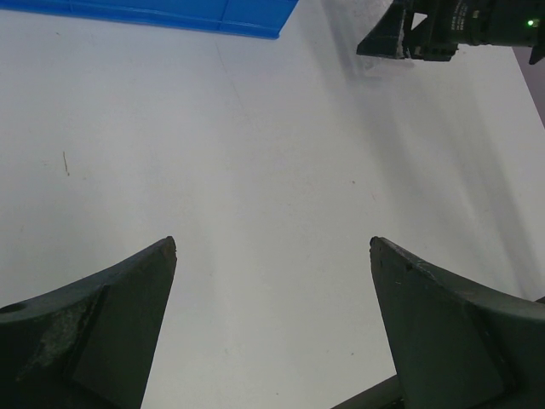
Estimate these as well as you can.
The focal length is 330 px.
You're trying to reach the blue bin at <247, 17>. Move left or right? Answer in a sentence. The blue bin at <247, 17> lies to the gripper's left.
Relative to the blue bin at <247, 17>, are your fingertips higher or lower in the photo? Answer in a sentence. In the photo, the fingertips appear lower than the blue bin at <247, 17>.
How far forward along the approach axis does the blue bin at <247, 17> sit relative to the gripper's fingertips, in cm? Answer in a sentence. In the gripper's forward direction, the gap from the tips to the blue bin at <247, 17> measures 36.3 centimeters.
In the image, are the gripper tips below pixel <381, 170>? Yes.
